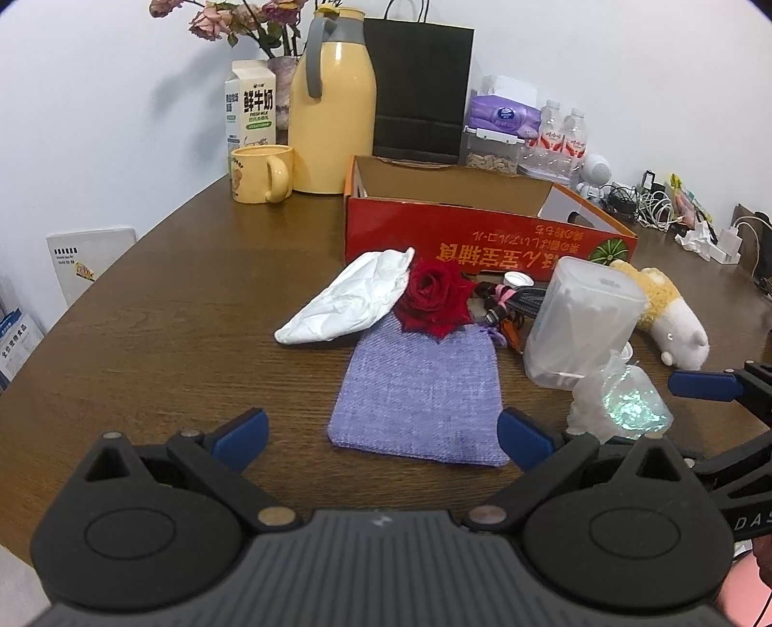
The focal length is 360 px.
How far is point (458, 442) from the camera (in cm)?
18.5
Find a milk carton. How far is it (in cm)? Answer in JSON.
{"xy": [251, 106], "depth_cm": 50.5}
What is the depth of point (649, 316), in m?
0.271
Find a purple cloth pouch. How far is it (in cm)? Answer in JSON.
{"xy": [420, 391], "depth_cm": 21.5}
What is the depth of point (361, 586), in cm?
4.3
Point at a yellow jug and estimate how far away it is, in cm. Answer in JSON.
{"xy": [333, 111], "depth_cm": 45.6}
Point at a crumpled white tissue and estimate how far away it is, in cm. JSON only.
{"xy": [348, 304], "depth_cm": 22.7}
